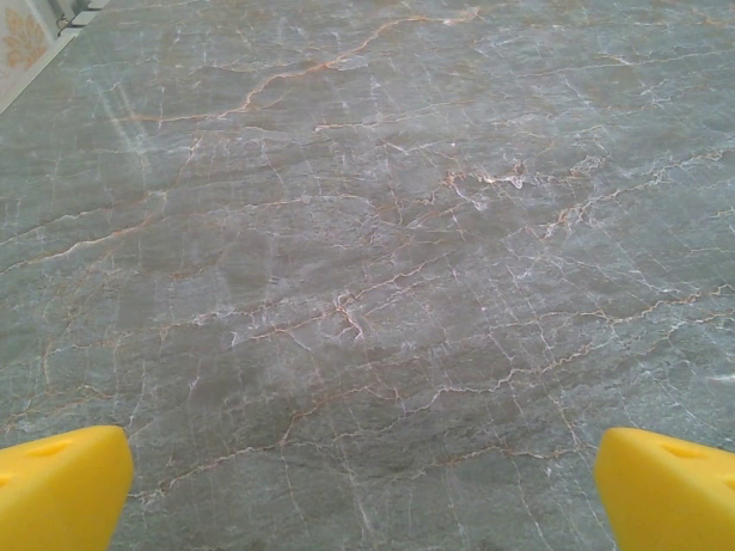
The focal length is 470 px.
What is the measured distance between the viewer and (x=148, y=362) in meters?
0.175

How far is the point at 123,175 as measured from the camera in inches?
9.46

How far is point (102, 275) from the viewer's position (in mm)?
201

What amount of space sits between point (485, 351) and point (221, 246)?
0.399 ft

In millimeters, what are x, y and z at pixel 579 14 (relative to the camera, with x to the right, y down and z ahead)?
(149, -183, 331)

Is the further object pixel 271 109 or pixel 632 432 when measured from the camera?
pixel 271 109

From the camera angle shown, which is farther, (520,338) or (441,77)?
(441,77)

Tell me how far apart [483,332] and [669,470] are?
10.6cm

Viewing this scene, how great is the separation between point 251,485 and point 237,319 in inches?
2.52

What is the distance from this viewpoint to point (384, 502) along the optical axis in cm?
14.5

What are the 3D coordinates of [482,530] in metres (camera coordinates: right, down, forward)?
(0.034, 0.076, 0.140)

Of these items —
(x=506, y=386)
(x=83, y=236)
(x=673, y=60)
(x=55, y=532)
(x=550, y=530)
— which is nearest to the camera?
(x=55, y=532)

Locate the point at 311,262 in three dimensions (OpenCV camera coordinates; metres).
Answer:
(-0.024, -0.006, 0.203)

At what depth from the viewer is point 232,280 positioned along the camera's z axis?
198 mm

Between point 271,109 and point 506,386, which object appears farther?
point 271,109

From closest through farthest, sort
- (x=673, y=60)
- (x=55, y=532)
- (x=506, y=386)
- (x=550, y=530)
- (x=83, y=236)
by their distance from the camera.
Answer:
1. (x=55, y=532)
2. (x=550, y=530)
3. (x=506, y=386)
4. (x=83, y=236)
5. (x=673, y=60)

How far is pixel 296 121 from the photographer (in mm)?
264

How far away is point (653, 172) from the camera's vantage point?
0.232 m

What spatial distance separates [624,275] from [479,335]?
6.9cm

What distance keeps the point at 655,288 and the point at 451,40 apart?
0.213 m

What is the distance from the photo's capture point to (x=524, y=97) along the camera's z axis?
0.894 ft

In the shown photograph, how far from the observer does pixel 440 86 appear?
0.922ft

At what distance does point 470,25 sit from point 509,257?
0.679 ft
